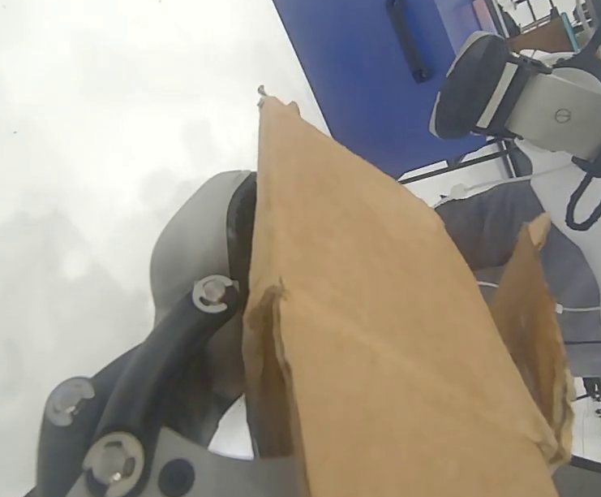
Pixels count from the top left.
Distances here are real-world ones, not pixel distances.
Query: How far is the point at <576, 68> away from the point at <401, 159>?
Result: 44.2 cm
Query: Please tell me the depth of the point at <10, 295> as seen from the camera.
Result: 25.7 cm
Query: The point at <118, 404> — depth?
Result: 6.7 cm
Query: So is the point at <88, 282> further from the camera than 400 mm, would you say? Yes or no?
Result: No
